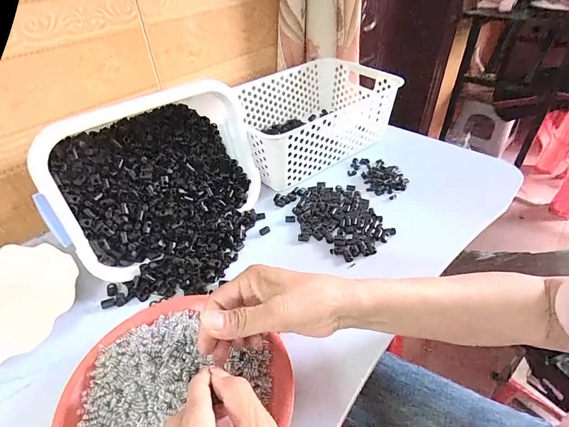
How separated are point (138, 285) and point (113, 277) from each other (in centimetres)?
3.0

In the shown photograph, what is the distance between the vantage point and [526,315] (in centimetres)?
31.1

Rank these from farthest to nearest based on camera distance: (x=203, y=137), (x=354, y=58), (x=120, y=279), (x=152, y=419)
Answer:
(x=354, y=58), (x=203, y=137), (x=120, y=279), (x=152, y=419)

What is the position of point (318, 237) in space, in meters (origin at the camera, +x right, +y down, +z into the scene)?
(0.047, 0.034, 0.468)

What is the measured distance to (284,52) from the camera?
0.68 metres

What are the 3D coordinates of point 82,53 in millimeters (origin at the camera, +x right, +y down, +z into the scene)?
(-259, -205, 429)

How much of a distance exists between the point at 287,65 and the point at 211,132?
0.32 m

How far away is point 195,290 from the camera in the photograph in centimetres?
40.1

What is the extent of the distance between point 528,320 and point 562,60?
5.344ft

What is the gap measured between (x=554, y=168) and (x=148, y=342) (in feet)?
6.25

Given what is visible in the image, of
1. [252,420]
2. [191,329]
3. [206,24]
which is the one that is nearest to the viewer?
[252,420]

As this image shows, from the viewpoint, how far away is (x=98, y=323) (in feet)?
1.23

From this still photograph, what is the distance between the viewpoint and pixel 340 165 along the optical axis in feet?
1.94

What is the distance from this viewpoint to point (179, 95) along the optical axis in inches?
15.77

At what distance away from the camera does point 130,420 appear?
0.28 metres

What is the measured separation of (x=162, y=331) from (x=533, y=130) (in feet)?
5.78

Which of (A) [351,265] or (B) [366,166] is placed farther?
(B) [366,166]

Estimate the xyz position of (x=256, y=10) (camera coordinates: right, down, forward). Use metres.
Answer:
(-0.051, -0.365, 0.601)

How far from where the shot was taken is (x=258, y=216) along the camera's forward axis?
0.51m

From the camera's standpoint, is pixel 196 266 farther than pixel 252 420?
Yes

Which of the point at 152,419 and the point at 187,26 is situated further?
the point at 187,26

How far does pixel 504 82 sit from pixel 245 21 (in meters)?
1.37

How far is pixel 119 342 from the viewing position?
0.32m
